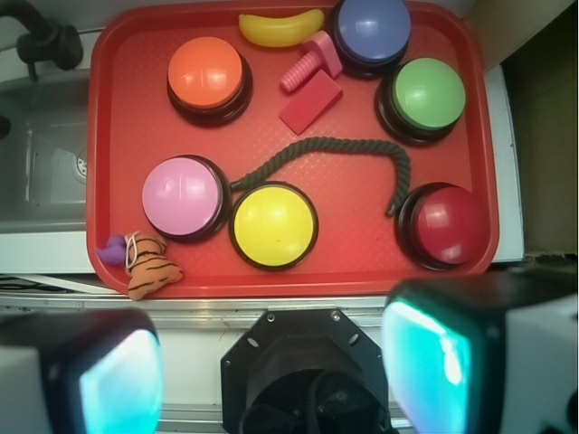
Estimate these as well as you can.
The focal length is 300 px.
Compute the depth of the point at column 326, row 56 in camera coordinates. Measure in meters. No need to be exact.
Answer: About 0.28 m
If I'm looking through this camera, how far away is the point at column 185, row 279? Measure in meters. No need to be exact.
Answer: About 0.30 m
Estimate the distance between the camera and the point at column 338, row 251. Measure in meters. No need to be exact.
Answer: About 0.30 m
